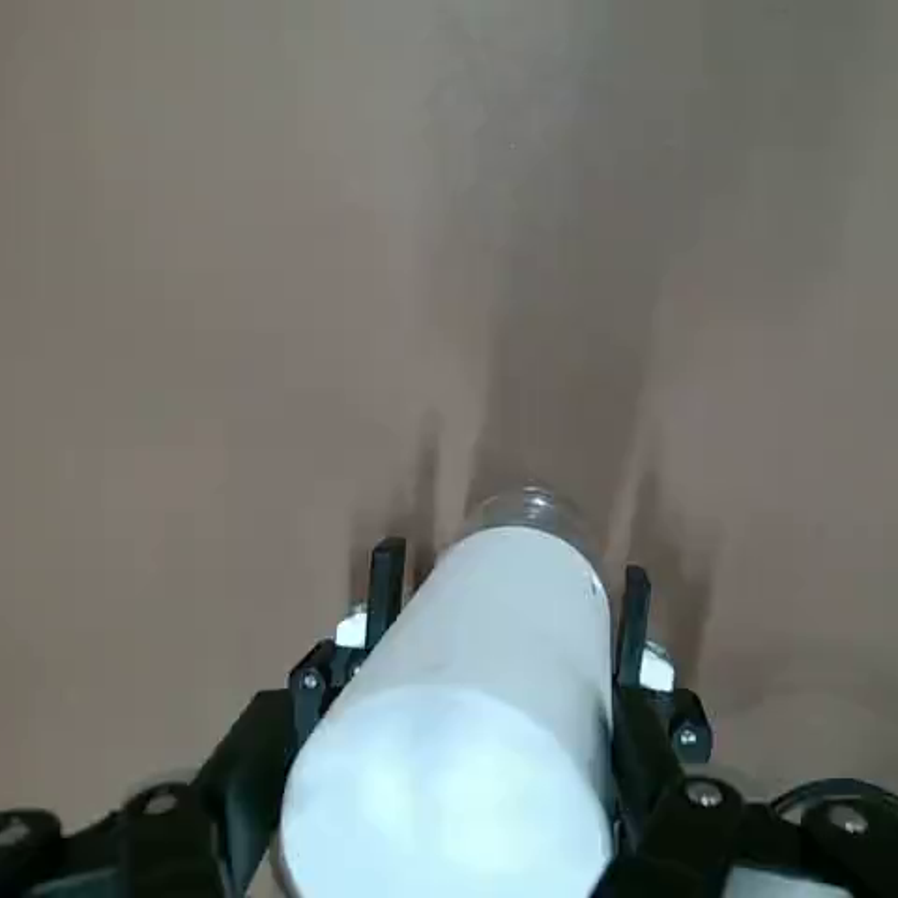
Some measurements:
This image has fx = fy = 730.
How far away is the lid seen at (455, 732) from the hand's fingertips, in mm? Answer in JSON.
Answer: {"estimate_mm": 40}
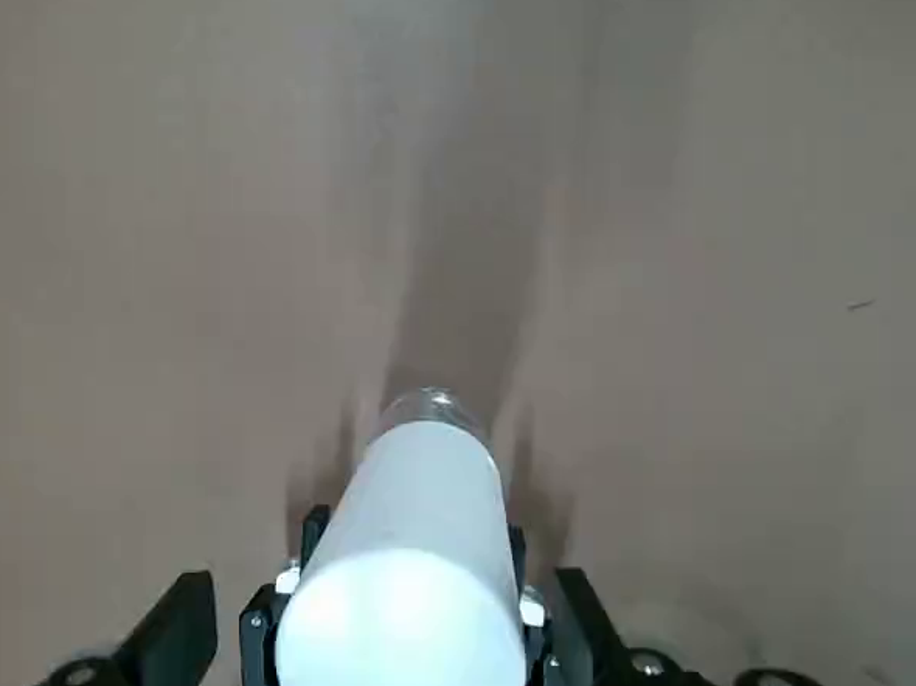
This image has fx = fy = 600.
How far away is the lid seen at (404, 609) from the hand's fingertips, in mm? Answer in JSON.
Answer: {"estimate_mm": 24}
